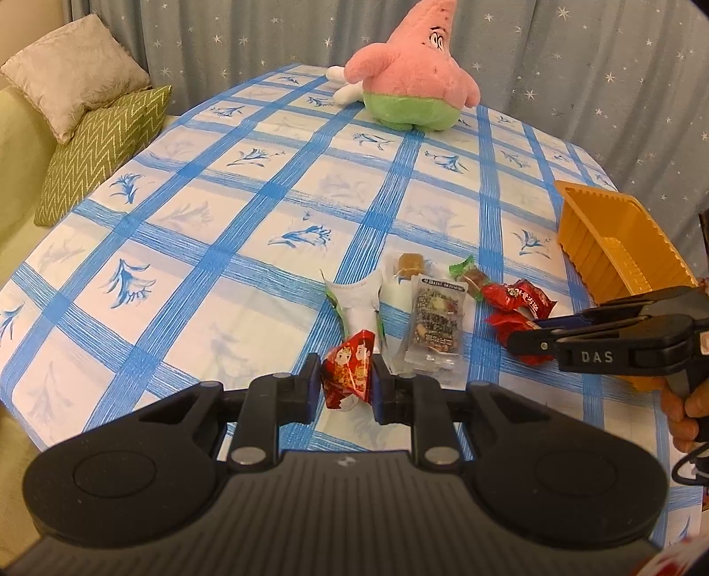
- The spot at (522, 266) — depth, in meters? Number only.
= 0.314
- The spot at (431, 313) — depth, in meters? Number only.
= 0.236
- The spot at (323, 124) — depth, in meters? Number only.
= 0.457
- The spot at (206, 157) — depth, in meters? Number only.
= 0.375
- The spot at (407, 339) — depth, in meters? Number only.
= 0.227
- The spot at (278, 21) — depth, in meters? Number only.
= 0.664
